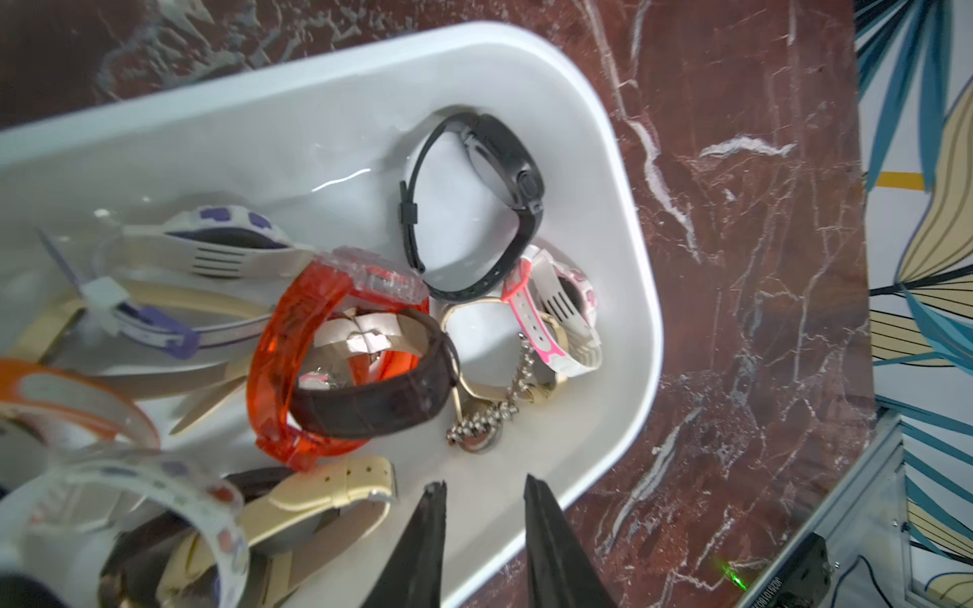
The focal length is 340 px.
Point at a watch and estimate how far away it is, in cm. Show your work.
Location: (214, 241)
Edges: (203, 206), (203, 275)
Apparent span = 275 − 206 = 69 px
Physical span ≈ 2.4 cm
Depth = focal length × physical span ÷ apparent span = 340 × 2.4 ÷ 69 = 11.8 cm
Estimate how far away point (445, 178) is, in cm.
16.7
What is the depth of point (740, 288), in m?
0.286
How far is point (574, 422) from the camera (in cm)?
16.4
